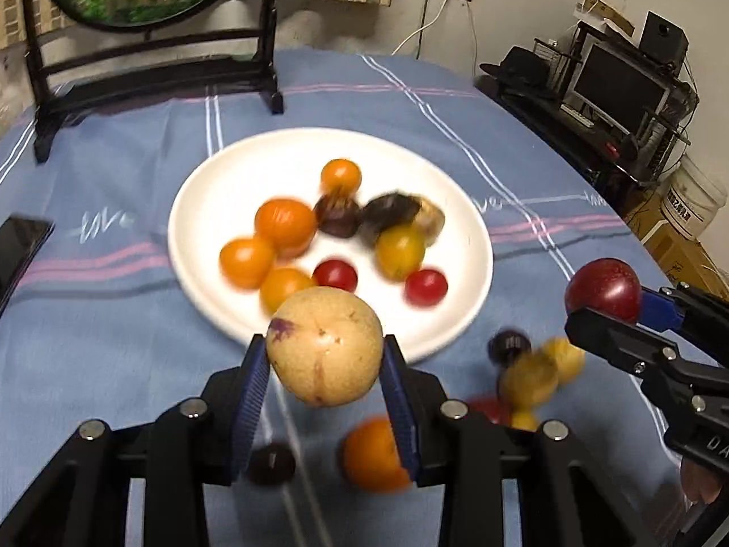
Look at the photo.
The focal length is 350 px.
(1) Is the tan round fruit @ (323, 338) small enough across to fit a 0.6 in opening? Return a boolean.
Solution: false
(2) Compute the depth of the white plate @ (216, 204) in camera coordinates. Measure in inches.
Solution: approx. 11.3 in
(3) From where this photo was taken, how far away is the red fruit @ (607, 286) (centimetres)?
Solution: approx. 10.8 cm
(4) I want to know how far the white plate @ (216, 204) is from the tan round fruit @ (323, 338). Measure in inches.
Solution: approx. 8.5 in
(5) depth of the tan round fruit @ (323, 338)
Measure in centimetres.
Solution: approx. 10.3 cm
